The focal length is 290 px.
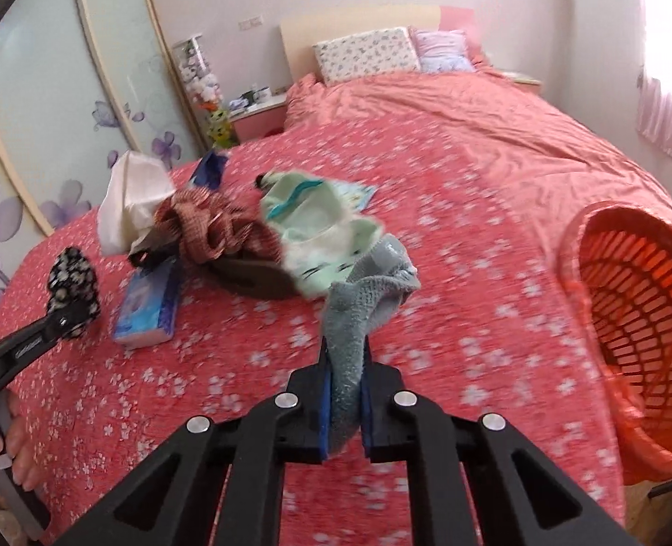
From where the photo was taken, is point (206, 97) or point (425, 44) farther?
point (206, 97)

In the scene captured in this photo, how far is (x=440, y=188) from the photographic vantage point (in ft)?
0.754

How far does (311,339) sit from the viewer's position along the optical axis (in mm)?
160

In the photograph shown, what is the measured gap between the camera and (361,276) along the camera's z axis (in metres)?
0.113

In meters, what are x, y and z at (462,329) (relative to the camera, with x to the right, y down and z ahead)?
(0.069, 0.031, 0.145)

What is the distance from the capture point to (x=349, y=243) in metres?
0.194

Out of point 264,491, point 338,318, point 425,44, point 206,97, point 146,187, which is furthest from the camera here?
point 206,97

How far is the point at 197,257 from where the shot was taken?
15.5cm

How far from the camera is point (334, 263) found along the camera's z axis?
0.607 ft

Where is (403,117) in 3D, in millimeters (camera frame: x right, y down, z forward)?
(94, -221, 357)

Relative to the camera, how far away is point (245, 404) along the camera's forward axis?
140 millimetres

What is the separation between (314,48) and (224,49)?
0.691 meters

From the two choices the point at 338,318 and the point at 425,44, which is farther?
the point at 425,44

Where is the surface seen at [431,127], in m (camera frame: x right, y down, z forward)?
(0.122, -0.188, 0.321)

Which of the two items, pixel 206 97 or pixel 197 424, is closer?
pixel 197 424

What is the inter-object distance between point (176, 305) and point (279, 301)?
87 mm

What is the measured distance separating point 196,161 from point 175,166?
162.3 cm

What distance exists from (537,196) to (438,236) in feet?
1.835

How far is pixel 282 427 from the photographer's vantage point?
0.070m

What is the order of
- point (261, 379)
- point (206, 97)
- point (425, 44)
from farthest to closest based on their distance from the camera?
point (206, 97)
point (425, 44)
point (261, 379)

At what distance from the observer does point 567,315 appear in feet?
0.430

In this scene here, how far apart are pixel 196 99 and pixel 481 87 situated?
1.920 meters
